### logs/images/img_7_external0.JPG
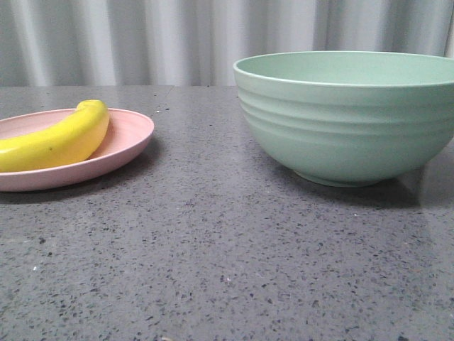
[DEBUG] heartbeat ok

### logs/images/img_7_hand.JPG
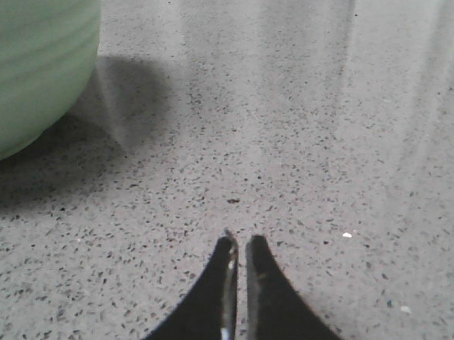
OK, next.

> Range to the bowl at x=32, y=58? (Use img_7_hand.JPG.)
About 173 mm.
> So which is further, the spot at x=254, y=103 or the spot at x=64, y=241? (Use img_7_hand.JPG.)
The spot at x=254, y=103.
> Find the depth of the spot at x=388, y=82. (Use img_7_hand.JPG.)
About 289 mm.
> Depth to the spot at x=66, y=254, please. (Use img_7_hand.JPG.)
About 172 mm.
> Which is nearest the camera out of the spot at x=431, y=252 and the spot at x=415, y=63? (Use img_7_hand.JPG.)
The spot at x=431, y=252.
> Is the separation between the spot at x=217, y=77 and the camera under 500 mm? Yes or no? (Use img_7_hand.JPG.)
Yes.
